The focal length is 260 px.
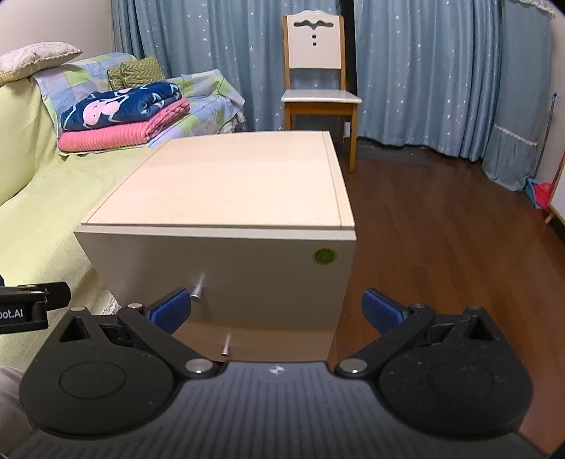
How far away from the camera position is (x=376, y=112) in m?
1.503

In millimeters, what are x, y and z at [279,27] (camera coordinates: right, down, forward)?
(9, -1195, 1244)

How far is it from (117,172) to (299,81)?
124.2 centimetres

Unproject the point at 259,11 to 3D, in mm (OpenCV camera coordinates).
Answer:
(-115, -1272, 1168)

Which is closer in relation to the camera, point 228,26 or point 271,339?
point 271,339

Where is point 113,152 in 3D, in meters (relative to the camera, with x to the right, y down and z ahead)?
(-0.593, -0.265, 0.783)

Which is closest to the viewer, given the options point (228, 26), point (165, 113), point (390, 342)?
point (390, 342)

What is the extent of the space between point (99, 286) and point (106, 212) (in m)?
0.306

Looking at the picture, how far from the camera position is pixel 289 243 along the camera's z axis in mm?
280

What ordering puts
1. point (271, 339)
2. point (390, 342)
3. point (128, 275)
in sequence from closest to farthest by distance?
1. point (390, 342)
2. point (128, 275)
3. point (271, 339)

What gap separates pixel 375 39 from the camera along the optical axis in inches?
47.22

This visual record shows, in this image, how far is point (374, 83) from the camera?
1.391 meters

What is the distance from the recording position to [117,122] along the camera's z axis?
2.526 feet

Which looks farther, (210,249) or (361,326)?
(361,326)

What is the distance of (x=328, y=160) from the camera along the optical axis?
1.373 ft

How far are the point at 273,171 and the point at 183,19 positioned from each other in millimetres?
1588

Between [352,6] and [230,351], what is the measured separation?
177.4 centimetres

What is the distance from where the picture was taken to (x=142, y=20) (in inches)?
46.14

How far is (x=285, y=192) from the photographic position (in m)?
0.346

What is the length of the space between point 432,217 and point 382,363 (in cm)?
117.9

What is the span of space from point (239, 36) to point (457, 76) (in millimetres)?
1400

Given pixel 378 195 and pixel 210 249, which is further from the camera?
pixel 378 195

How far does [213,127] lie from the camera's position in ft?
4.084
